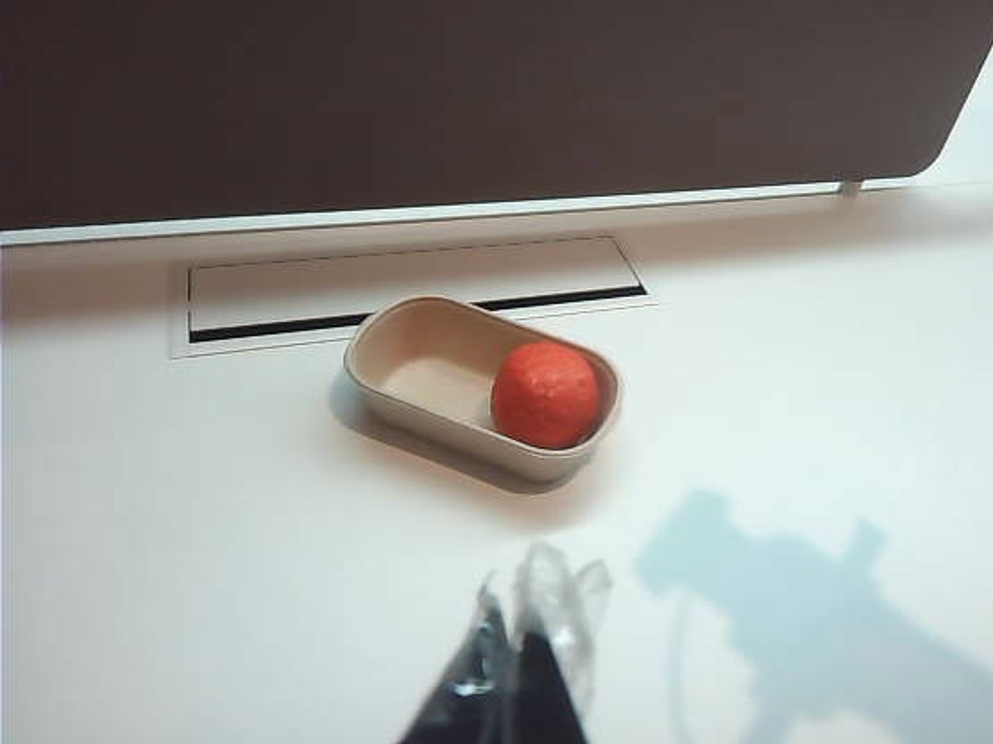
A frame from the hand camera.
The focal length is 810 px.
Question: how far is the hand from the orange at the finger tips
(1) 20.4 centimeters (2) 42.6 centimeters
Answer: (2)

